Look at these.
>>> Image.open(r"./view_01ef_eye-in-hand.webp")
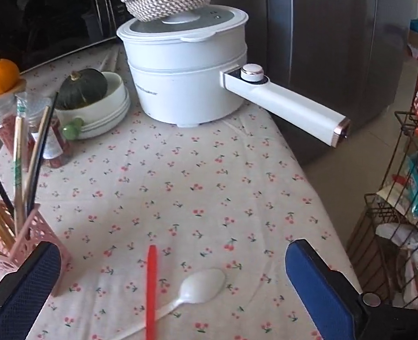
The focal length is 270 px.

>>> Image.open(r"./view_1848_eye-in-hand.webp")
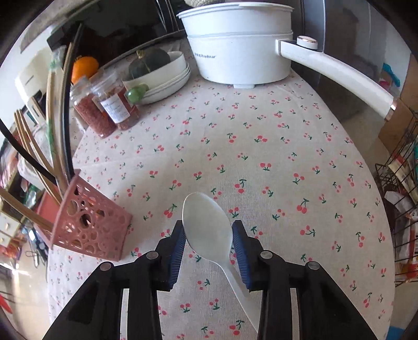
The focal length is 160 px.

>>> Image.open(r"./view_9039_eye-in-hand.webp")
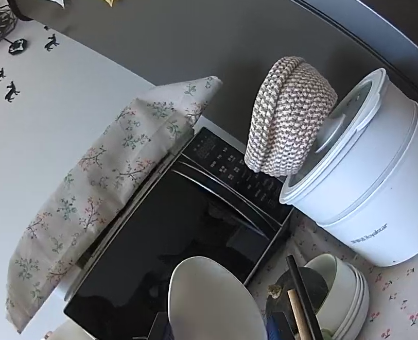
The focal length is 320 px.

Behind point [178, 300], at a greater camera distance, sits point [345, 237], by 0.252 metres.
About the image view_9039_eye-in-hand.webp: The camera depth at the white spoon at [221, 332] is 0.110 metres.
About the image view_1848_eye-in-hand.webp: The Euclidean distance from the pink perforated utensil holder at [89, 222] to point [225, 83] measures 0.317 metres.
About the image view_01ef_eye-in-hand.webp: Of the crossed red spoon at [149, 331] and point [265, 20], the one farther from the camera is point [265, 20].
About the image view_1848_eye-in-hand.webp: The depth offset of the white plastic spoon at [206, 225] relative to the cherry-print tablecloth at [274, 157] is -0.069 metres.
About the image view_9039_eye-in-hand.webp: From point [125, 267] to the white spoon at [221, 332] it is 0.452 metres.
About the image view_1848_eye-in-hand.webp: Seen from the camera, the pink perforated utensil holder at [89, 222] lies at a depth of 0.124 metres.
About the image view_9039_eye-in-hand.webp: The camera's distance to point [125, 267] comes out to 0.522 metres.
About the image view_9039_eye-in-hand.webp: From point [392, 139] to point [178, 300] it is 0.288 metres.
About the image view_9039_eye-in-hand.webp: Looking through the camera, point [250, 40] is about 0.617 metres away.
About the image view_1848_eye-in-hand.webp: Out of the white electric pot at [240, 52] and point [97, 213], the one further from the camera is the white electric pot at [240, 52].
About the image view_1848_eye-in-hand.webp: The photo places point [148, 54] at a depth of 0.244 metres.
